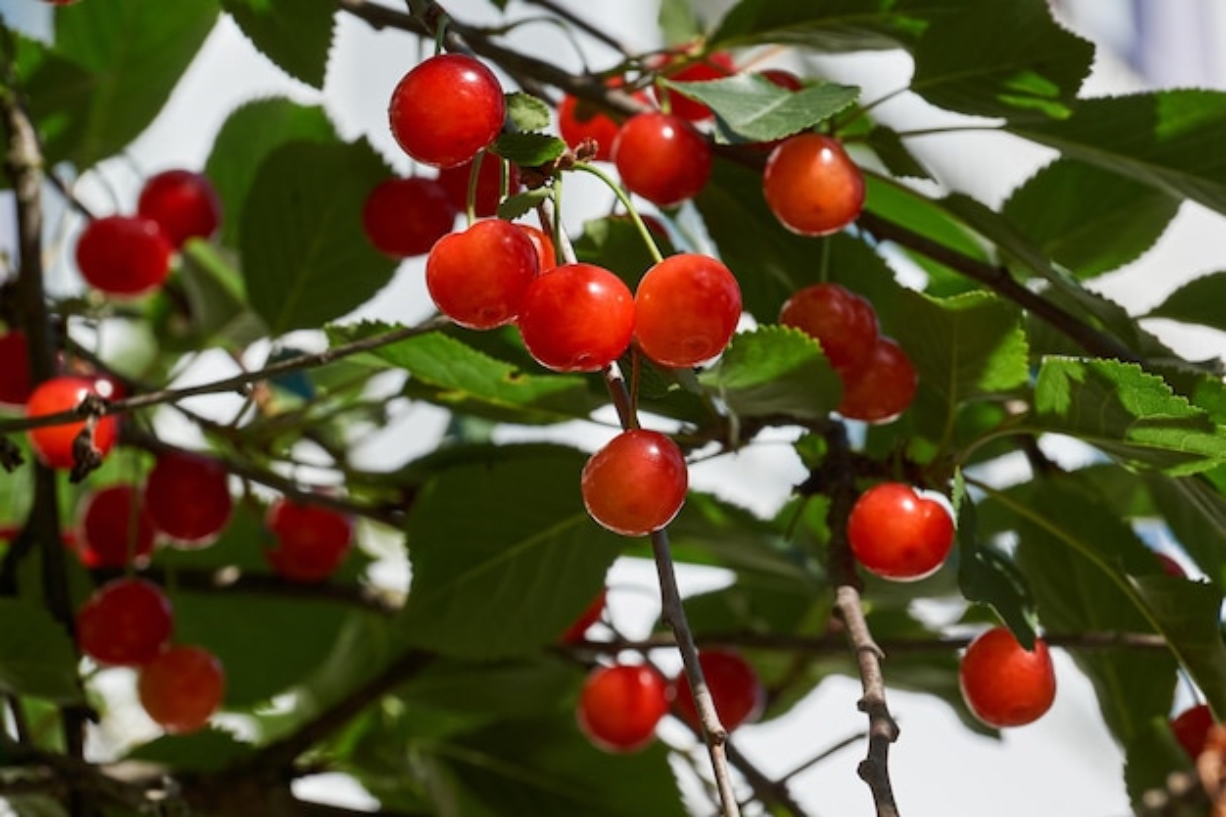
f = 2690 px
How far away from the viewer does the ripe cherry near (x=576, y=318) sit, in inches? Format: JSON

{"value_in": 15.6}

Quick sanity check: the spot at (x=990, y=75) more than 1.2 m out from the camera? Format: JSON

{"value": false}

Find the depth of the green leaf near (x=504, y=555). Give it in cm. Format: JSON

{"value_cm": 52.5}

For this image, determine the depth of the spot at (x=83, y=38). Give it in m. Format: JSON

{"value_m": 0.620}

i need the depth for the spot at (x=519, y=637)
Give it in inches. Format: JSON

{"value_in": 20.7}

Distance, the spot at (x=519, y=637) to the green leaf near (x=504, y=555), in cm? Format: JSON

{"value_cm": 1.6}

